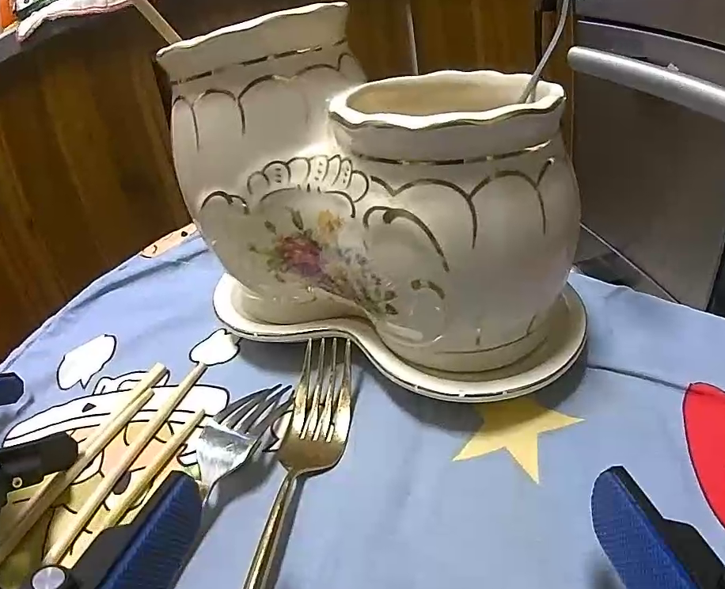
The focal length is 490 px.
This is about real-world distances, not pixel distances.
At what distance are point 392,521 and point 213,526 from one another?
68 millimetres

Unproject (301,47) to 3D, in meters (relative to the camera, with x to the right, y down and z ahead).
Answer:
(-0.023, -0.091, 0.162)

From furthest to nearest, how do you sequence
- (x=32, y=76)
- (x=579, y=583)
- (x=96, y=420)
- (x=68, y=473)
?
(x=32, y=76) → (x=96, y=420) → (x=68, y=473) → (x=579, y=583)

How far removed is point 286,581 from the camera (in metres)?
0.141

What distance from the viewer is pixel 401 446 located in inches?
7.14

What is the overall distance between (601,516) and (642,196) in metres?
0.348

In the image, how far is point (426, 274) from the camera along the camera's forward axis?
149 mm

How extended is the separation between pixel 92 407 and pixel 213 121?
16.3cm

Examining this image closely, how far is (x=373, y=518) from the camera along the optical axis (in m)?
0.157

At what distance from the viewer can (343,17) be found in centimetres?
17.1

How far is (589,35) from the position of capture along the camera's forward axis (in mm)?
354

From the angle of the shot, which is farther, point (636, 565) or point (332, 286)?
point (332, 286)

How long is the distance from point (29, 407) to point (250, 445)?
0.163 meters

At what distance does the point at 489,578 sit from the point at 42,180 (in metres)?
0.924

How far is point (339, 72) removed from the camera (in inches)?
6.87

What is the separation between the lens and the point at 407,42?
791 mm

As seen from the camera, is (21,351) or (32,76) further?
(32,76)

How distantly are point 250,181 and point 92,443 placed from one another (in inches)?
5.79

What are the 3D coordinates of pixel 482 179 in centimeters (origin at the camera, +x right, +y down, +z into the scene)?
(3.4, -3.4, 13.5)

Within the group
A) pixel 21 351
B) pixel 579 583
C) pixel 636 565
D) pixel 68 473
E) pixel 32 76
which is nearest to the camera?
pixel 636 565

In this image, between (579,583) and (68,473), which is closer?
(579,583)

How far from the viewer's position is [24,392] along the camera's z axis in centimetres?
24.2

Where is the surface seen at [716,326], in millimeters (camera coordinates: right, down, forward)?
(179, 12, 200)
